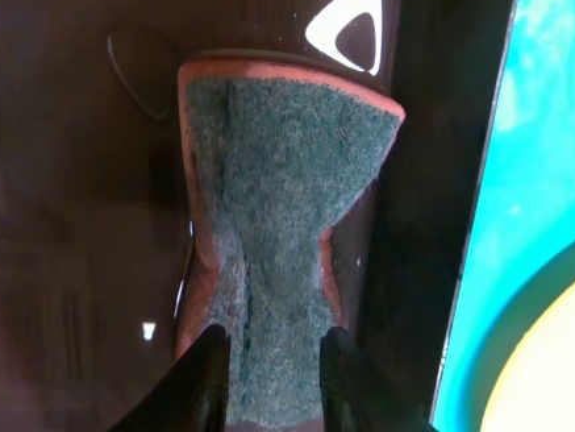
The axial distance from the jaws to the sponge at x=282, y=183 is 17 millimeters.
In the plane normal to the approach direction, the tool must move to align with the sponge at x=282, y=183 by 2 millimeters right and 32 millimeters up.
